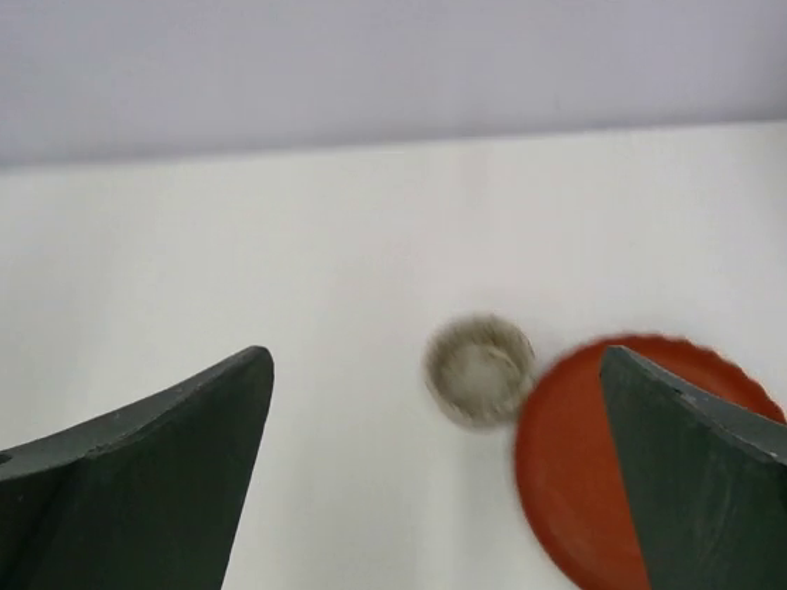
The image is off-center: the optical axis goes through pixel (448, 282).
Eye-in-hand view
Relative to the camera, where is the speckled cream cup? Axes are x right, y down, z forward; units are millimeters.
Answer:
[22, 55, 397]
